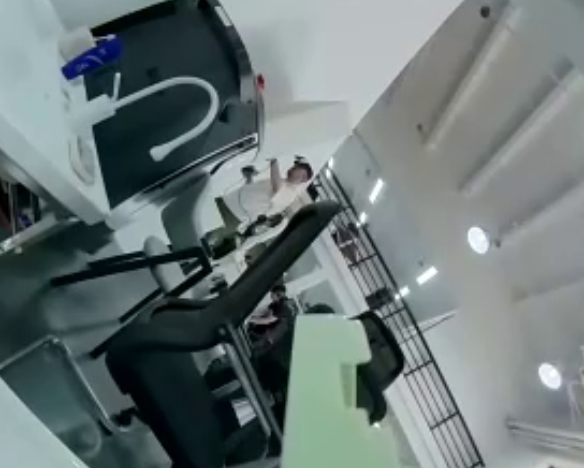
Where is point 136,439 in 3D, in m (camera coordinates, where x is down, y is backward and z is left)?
(0.843, -1.119, 0.675)

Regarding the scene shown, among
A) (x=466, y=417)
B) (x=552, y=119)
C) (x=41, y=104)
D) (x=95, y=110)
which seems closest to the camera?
(x=41, y=104)

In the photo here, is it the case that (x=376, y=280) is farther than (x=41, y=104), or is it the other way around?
(x=376, y=280)

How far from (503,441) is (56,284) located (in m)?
7.37

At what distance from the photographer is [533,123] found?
14.060 ft

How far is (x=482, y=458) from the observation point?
15.470ft

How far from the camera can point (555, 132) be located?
409.9 cm

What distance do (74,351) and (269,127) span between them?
1.75 m

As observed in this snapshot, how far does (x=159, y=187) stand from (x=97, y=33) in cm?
64.7

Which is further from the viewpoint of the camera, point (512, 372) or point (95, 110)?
point (512, 372)

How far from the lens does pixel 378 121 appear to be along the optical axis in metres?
6.95

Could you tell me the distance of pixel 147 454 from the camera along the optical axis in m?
1.14

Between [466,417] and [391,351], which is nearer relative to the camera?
[391,351]

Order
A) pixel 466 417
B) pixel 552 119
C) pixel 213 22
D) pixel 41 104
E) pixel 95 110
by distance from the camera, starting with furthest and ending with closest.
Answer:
pixel 466 417 → pixel 552 119 → pixel 213 22 → pixel 95 110 → pixel 41 104

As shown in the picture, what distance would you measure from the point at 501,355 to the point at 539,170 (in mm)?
3509

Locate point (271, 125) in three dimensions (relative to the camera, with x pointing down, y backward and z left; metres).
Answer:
(-0.738, -2.188, 0.138)

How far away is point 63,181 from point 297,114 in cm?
191.2

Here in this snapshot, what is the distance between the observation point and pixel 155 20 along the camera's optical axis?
3.606ft

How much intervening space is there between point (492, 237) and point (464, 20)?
391.2 centimetres

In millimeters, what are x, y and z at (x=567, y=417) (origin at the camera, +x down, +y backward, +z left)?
(3238, -4267, -5236)

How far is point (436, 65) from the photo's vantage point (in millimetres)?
5577

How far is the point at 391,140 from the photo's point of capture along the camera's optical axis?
22.313 feet

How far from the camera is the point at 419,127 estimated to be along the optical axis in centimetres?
666.6
